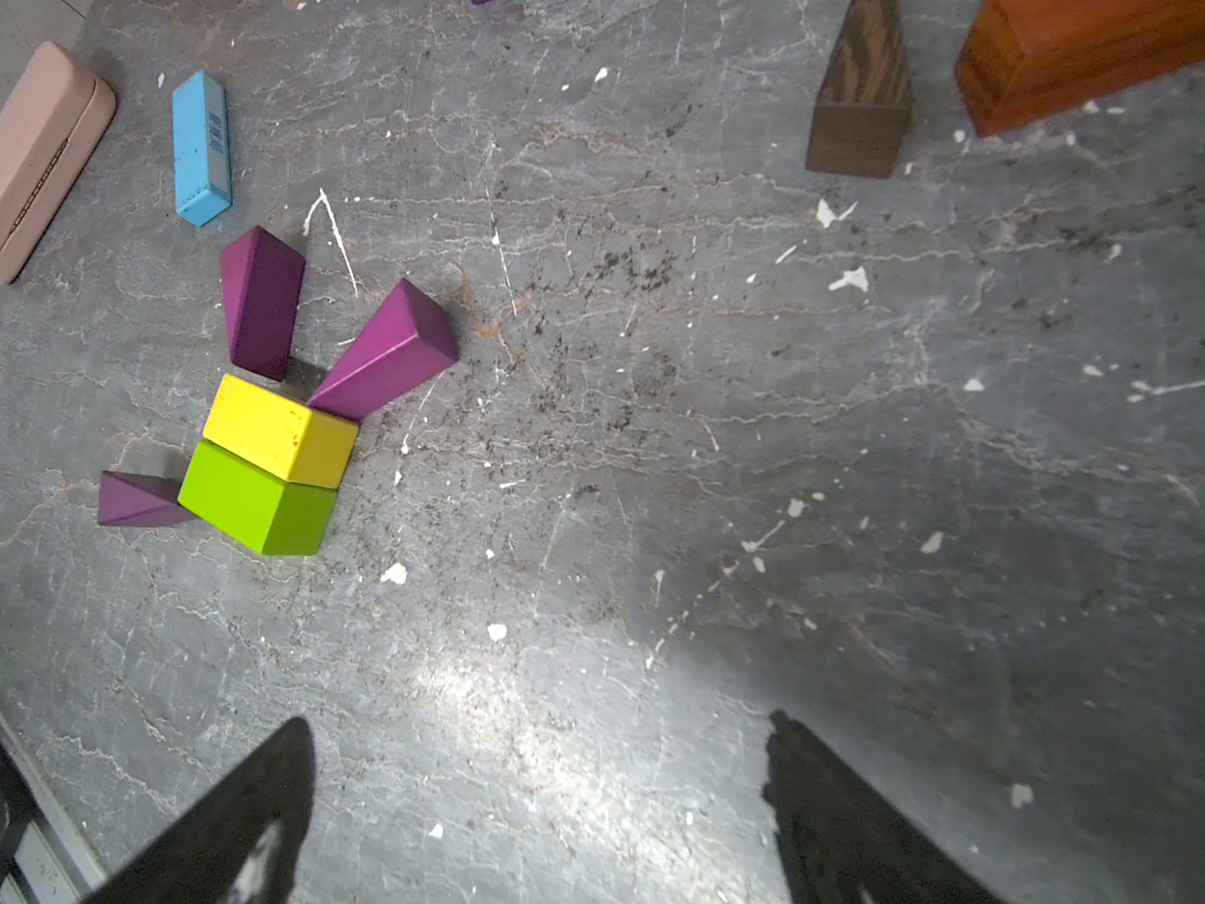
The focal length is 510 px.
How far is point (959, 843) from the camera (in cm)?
13.7
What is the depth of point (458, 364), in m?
0.22
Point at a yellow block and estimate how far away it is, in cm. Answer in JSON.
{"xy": [292, 441], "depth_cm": 20.8}
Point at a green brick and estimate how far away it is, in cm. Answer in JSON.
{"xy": [272, 513], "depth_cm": 20.5}
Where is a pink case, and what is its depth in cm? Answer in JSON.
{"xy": [56, 114], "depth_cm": 34.1}
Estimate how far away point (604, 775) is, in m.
0.17
